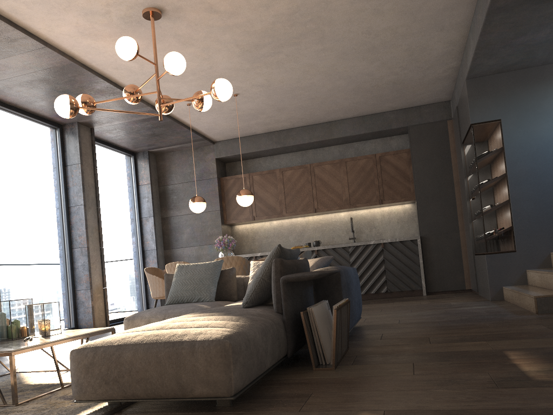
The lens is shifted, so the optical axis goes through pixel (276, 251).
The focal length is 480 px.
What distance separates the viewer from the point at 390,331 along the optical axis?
4098mm

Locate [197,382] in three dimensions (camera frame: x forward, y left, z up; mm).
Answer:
(2104, 347, -578)

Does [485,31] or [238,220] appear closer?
[485,31]

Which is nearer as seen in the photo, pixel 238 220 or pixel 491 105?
pixel 491 105

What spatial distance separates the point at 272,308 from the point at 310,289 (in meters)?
0.45

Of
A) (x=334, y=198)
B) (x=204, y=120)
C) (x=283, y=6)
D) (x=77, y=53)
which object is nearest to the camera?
(x=283, y=6)

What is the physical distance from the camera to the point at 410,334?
3.85 meters

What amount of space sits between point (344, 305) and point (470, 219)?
443 centimetres

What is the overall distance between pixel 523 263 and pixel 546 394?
422 cm

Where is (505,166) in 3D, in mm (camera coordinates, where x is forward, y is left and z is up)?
(5792, -2784, 1026)

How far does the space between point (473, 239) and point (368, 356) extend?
4.39 meters

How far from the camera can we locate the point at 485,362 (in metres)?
2.63

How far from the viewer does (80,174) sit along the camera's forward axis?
6.80 metres

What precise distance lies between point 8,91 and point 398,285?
6032 mm

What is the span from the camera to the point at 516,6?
4.25 metres

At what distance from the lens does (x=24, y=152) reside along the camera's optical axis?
20.3 ft

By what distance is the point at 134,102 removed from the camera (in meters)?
4.74

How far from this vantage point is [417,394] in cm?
213

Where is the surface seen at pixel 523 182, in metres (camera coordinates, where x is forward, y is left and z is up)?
(5.74, -2.97, 0.82)

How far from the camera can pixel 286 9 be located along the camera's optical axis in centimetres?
451

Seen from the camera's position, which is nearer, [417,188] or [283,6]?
[283,6]

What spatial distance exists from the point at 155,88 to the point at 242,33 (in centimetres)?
168

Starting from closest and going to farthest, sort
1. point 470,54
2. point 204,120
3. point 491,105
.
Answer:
point 470,54 < point 491,105 < point 204,120
